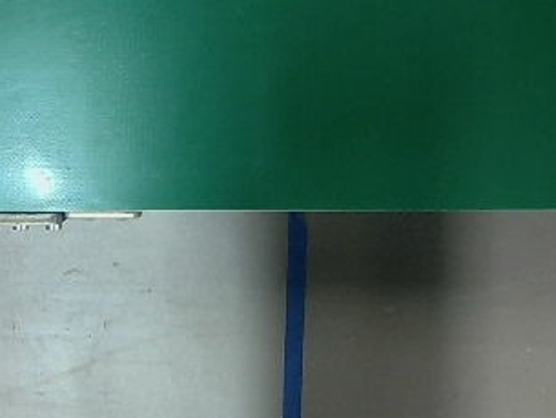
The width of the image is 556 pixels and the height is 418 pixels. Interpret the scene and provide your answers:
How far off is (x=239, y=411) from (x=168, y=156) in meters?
0.169

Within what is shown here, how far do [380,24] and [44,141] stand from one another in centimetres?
15.2

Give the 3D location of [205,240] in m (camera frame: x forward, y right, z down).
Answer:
(0.444, -0.038, 0.016)

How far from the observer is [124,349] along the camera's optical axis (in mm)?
454

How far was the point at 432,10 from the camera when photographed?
356mm

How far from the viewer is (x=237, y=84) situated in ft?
1.177

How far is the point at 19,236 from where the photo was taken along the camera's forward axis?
1.439ft

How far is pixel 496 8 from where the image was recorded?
0.357m

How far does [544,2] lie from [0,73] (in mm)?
232

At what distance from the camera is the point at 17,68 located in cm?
35.4

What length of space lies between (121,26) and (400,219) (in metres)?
0.180

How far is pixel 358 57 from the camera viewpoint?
35.9 centimetres

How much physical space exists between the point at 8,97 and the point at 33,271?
0.119 meters

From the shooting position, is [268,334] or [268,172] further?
[268,334]

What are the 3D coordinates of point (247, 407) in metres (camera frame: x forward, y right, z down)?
(0.464, -0.017, 0.108)

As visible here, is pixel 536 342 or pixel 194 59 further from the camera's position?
pixel 536 342

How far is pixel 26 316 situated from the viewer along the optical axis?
1.468ft

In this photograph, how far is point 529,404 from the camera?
18.53 inches

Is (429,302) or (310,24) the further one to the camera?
(429,302)

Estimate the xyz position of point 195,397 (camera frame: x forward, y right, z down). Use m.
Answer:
(0.461, -0.045, 0.102)

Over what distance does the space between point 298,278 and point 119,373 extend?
0.359 ft
